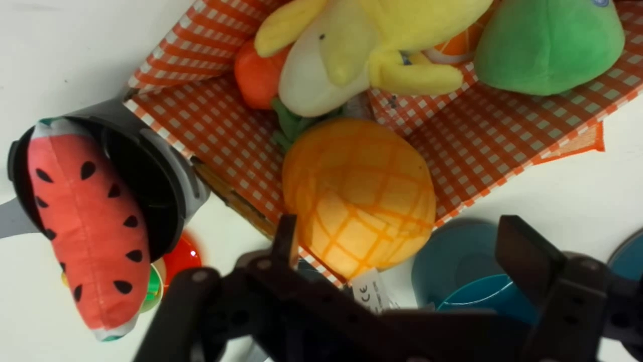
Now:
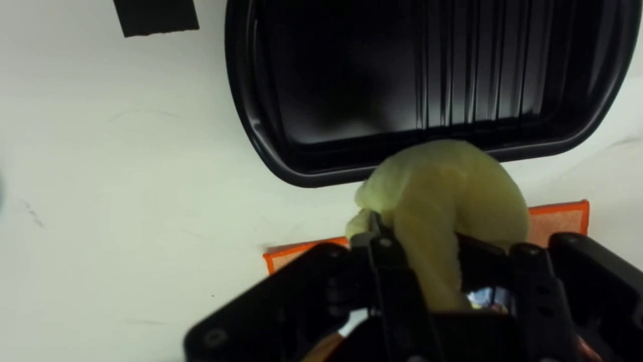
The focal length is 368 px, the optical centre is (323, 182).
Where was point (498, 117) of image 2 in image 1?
out of view
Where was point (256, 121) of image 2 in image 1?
out of view
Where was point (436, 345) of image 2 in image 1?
on the gripper
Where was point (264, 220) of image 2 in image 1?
out of view
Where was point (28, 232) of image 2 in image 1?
out of view
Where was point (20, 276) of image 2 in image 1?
out of view
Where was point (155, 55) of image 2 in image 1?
out of view
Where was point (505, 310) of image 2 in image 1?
on the gripper
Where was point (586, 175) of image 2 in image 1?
out of view
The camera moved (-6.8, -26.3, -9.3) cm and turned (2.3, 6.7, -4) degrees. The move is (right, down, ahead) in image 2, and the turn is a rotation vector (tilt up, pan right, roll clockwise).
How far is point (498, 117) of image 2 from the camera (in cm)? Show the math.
Same point in image 1: out of view, so can't triangulate
Depth ≈ 27.3 cm
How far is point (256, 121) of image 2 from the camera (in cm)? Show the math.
Same point in image 1: out of view, so can't triangulate
Depth ≈ 24.1 cm
